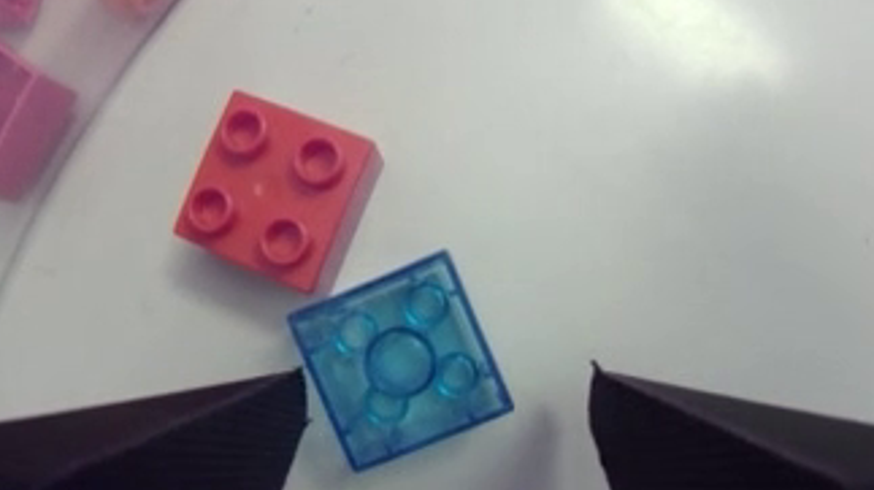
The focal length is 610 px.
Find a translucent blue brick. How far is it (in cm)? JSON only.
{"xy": [391, 339], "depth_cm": 10.9}
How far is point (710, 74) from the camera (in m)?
0.14
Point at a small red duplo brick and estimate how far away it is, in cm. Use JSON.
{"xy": [288, 171], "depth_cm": 11.3}
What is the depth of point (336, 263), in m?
0.12
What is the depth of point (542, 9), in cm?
13.6
